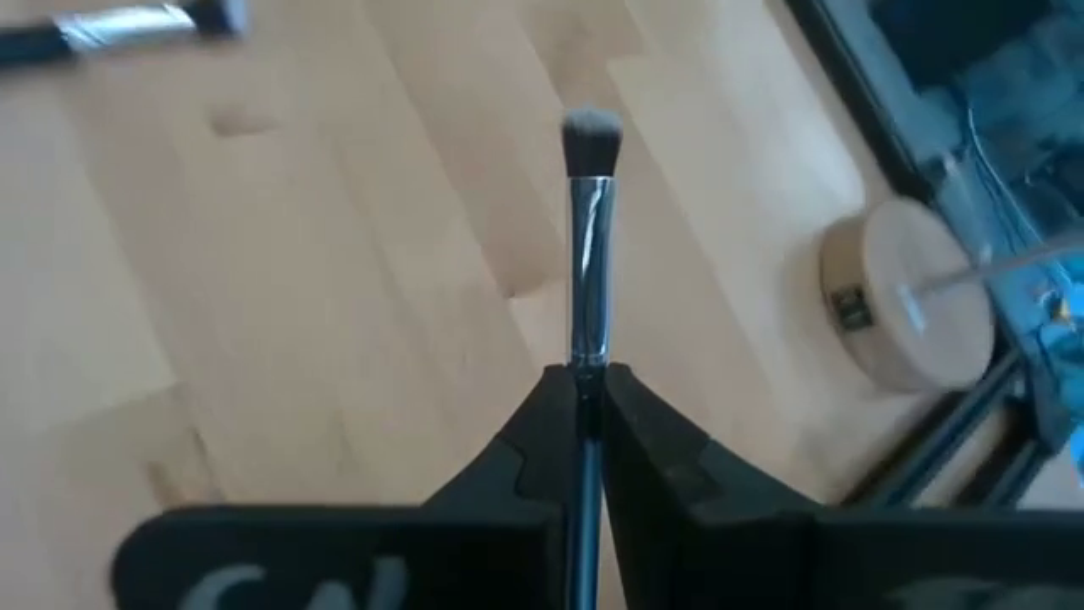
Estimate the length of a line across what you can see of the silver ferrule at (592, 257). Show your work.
Actual size ≈ 3.5 cm
Edges: (592, 178), (592, 366)
Size in pixels = 366 − 178 = 188 px
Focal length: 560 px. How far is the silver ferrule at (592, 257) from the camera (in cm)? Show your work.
Distance from the camera = focal length × actual size / size in pixels = 560 × 3.5 / 188 = 10.4 cm
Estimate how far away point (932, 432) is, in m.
0.385
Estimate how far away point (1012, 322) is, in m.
0.453
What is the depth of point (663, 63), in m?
0.398
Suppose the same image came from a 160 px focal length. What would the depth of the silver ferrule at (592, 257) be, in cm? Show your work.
Distance from the camera = focal length × actual size / size in pixels = 160 × 3.5 / 188 = 3.0 cm
